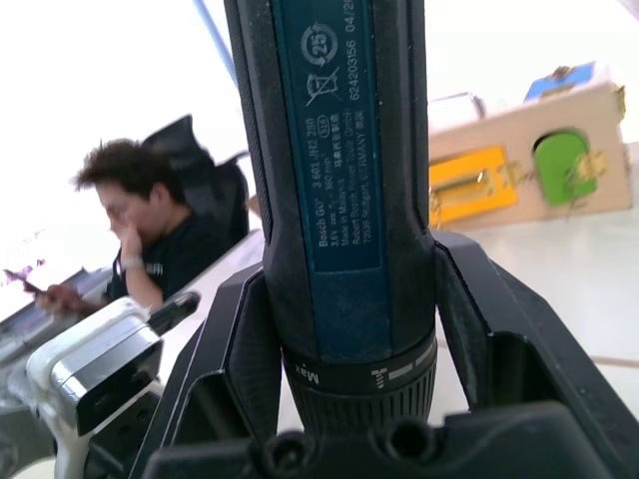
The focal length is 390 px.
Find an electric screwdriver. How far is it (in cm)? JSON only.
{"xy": [331, 70], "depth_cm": 6.1}
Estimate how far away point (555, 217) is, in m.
0.406
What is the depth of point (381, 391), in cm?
8.4
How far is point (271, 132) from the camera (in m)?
0.066
